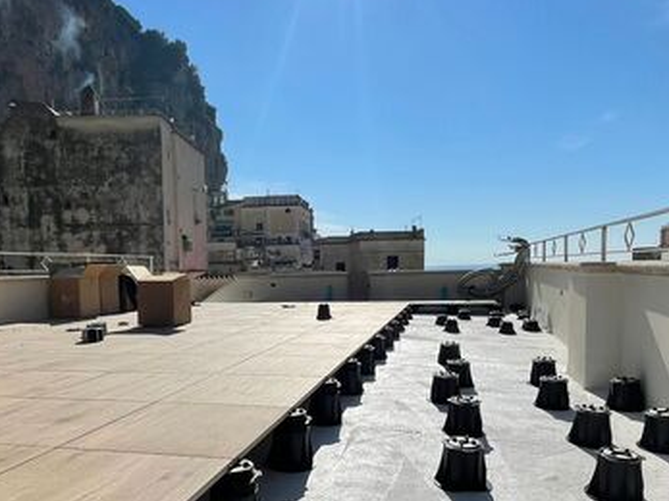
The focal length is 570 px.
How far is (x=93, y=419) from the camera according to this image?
397 centimetres

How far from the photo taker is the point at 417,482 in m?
4.14

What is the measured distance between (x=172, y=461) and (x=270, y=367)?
3.10 metres

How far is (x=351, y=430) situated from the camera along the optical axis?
548 centimetres

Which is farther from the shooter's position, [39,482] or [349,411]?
[349,411]

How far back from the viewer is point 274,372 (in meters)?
5.80

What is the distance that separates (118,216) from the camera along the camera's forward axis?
28125 mm

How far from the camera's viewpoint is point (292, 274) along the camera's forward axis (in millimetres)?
26243

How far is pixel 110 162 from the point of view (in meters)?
28.2

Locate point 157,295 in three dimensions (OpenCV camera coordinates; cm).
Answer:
(-335, 91, 1050)

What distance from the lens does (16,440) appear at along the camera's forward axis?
346 centimetres

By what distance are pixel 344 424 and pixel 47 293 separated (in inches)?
374

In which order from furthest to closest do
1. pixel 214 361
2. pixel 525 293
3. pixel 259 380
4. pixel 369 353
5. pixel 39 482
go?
pixel 525 293
pixel 369 353
pixel 214 361
pixel 259 380
pixel 39 482

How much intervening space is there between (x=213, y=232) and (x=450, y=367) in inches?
2441

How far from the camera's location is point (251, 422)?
3848 mm

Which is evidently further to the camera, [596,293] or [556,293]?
[556,293]

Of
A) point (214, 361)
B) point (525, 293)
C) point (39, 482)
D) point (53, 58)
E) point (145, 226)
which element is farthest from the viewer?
point (53, 58)

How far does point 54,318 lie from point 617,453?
1164 cm

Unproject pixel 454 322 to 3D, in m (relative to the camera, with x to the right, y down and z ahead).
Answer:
(2.95, 1.89, 14.14)

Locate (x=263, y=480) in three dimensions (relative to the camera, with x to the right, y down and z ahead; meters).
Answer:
(-0.56, 1.79, 4.18)

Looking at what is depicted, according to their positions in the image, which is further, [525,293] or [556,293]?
[525,293]

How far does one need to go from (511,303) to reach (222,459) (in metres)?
19.1

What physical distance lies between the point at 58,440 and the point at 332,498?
188 centimetres
